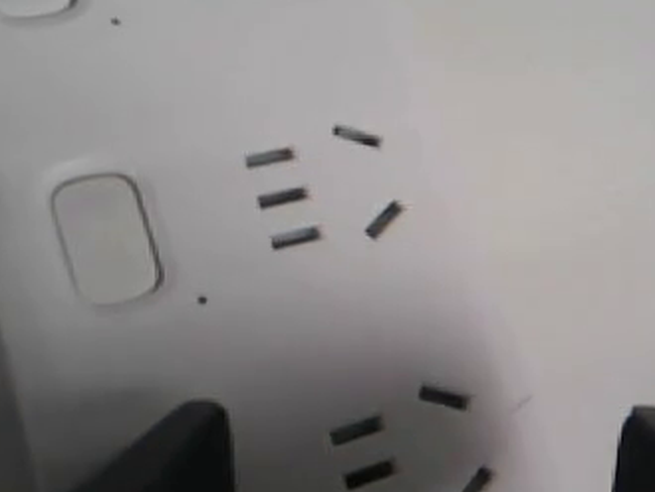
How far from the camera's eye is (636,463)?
0.349 feet

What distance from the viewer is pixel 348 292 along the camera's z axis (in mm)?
146

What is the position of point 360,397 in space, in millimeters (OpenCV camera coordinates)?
(5, 22, 143)

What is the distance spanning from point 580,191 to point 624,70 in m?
0.03

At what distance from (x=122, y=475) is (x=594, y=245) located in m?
0.13

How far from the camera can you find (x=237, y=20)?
0.15 metres

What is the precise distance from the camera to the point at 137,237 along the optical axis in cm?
14.0

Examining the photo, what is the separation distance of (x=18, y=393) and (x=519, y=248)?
0.327 feet

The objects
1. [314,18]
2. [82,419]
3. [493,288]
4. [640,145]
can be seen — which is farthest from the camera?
[640,145]

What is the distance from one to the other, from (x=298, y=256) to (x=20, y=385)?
42 millimetres

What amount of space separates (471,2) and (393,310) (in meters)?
0.08

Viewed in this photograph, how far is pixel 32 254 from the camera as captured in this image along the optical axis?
137 mm

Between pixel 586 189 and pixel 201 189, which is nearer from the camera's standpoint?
pixel 201 189

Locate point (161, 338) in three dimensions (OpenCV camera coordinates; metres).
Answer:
(-0.023, 0.013, 0.138)

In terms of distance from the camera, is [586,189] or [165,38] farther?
[586,189]

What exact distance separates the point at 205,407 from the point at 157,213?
1.43 inches

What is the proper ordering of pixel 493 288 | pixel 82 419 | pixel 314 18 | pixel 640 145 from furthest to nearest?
1. pixel 640 145
2. pixel 493 288
3. pixel 314 18
4. pixel 82 419

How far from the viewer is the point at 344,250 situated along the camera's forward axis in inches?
5.82

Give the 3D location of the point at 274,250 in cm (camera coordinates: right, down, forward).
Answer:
(-0.8, 0.1, 14.5)

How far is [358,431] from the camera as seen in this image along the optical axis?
0.14 meters

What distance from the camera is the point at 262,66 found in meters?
0.15

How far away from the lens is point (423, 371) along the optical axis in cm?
14.7

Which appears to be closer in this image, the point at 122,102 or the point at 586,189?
the point at 122,102
